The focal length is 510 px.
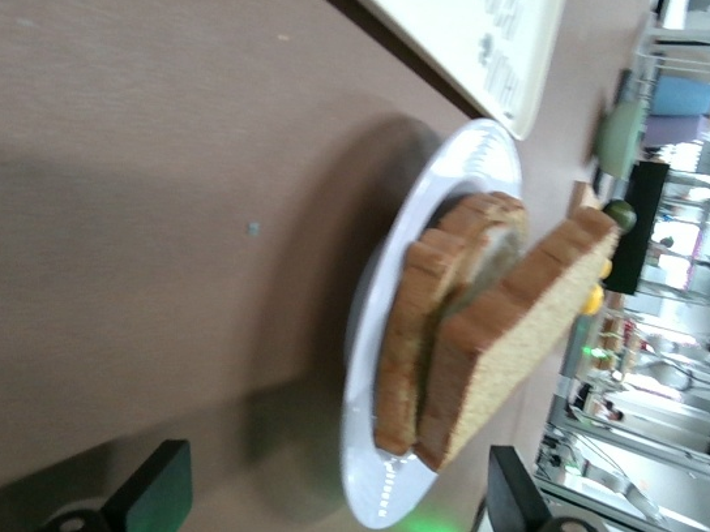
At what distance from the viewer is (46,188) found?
0.112 metres

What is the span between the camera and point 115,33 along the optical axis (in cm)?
11.8

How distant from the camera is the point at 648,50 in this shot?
1039mm

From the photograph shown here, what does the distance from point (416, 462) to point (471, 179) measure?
6.34 inches

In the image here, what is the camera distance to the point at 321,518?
0.877ft

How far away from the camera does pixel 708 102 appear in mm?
995

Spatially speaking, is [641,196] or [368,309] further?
[641,196]

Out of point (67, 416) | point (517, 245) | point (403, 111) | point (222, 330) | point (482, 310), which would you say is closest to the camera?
point (67, 416)

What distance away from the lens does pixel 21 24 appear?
10.2 cm

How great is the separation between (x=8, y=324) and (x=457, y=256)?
159mm

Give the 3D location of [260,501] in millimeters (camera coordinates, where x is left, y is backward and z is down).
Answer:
(40, -212, 100)

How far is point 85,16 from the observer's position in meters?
0.111

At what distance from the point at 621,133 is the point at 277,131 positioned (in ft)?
2.629

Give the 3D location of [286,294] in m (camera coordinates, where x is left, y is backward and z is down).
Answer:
(0.026, -0.195, 0.011)

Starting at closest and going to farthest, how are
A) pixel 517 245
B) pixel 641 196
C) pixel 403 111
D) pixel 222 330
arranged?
1. pixel 222 330
2. pixel 403 111
3. pixel 517 245
4. pixel 641 196

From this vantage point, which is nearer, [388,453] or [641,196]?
[388,453]

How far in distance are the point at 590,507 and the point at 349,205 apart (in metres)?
1.389

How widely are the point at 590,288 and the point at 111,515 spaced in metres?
0.269

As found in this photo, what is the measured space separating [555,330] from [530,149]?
0.245 m

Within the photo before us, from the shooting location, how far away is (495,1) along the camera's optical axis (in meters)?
0.303

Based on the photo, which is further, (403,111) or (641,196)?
(641,196)

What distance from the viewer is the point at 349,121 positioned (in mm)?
205

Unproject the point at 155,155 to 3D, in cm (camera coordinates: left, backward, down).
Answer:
(5.2, -13.3, -2.9)
